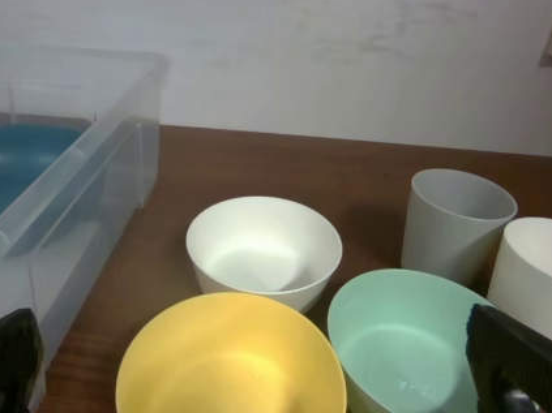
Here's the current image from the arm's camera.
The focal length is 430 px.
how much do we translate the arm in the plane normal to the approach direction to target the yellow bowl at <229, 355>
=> Left: 11 mm and down: 152 mm.
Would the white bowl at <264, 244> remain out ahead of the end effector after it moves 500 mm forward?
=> Nope.
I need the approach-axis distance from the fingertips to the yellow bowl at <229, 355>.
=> 133 mm.
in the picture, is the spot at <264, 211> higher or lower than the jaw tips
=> Higher.
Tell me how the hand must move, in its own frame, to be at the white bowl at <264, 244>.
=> Right: 16 mm, down: 142 mm and forward: 249 mm.
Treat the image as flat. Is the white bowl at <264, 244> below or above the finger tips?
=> Above.
